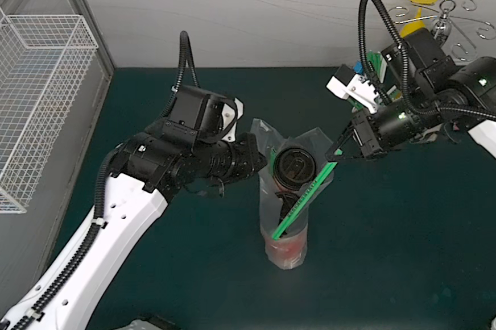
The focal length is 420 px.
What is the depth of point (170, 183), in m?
0.482
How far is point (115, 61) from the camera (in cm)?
124.8
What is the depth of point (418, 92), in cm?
56.5
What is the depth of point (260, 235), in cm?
78.1
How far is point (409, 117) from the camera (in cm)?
55.5
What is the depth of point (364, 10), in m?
0.586
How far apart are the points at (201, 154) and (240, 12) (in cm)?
62.9
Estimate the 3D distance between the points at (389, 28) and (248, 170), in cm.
29.2
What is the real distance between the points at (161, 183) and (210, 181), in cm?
13.6
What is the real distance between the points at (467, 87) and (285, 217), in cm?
37.5
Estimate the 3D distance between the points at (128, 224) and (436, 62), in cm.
41.3
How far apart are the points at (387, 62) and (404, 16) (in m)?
0.450
